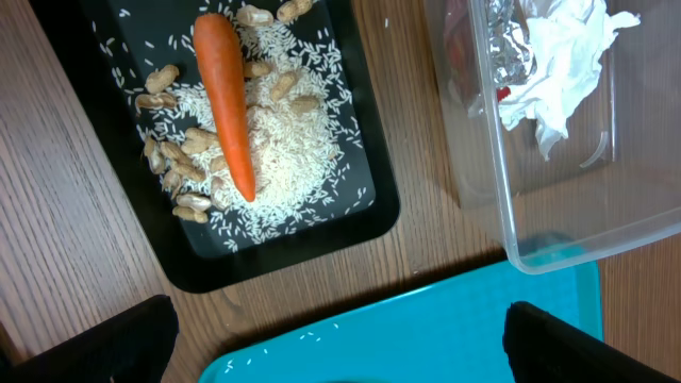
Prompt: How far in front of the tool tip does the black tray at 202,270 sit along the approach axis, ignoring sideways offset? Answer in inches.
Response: 6.3

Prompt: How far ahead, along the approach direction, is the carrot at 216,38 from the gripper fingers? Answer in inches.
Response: 7.0

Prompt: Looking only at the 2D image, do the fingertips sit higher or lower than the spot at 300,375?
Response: higher

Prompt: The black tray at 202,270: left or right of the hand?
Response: left

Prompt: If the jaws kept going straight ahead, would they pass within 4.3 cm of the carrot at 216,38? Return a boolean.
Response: false

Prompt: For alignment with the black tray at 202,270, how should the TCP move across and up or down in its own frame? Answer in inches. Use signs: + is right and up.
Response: [-4.6, -4.5]

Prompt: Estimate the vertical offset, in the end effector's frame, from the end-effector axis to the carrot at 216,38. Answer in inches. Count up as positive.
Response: 2.5

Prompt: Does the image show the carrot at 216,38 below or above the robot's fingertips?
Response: above

